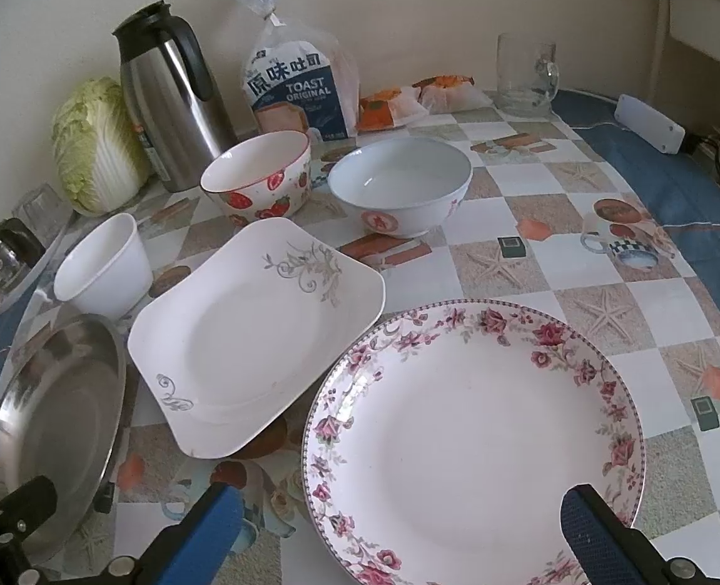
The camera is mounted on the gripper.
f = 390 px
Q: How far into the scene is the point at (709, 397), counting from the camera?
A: about 0.174 meters
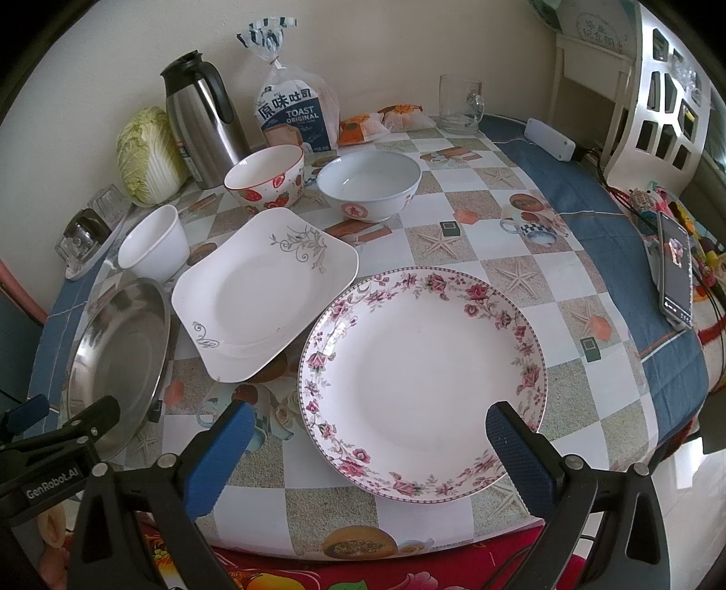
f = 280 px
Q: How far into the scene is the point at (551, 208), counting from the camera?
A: about 0.299 meters
